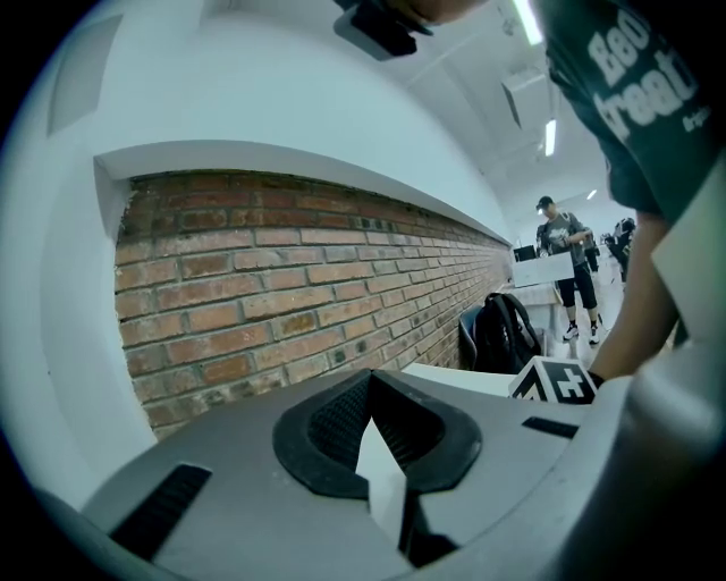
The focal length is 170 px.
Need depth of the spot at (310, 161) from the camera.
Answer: Approx. 40.6 cm.
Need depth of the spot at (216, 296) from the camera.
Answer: Approx. 31.8 cm.
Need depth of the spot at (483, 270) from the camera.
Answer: Approx. 160.3 cm.
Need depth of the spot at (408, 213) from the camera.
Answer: Approx. 85.6 cm.
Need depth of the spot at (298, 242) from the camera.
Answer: Approx. 46.7 cm.
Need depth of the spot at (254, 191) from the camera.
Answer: Approx. 40.0 cm.
